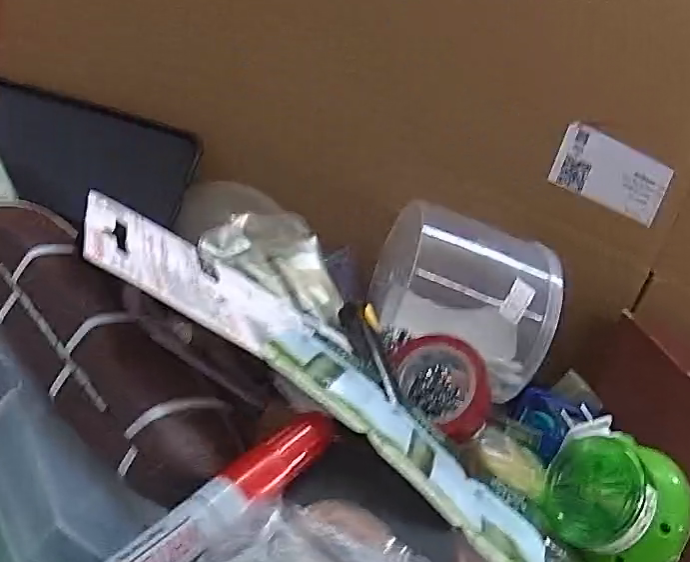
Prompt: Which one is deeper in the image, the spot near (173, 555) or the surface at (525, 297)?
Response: the surface at (525, 297)

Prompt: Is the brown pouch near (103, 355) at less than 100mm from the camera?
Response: no

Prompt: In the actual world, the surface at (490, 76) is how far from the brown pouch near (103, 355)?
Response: 275mm

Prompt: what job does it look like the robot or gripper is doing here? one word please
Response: picking

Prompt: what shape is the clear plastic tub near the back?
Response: a short, wide cylinder

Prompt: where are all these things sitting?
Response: they're piled together in what looks like a cardboard box.

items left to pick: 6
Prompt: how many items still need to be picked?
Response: 6 items

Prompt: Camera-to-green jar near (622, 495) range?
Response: 269mm

